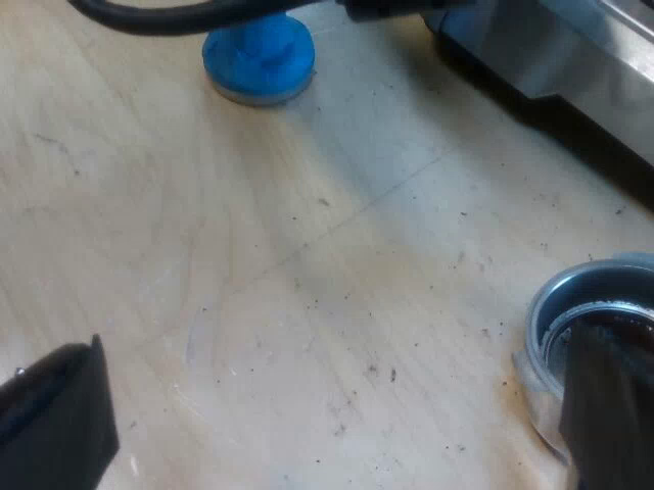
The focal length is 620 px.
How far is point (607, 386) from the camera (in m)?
0.09
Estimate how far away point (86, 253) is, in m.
0.24
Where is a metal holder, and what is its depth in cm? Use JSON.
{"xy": [571, 295], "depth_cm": 20.8}
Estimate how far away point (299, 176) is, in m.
0.26
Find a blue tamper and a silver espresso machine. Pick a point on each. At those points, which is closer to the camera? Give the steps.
Blue tamper: pixel (258, 55), depth ≈ 27.0 cm
Silver espresso machine: pixel (571, 50), depth ≈ 24.1 cm
Comparison: 24.1 < 27.0
Closer: silver espresso machine
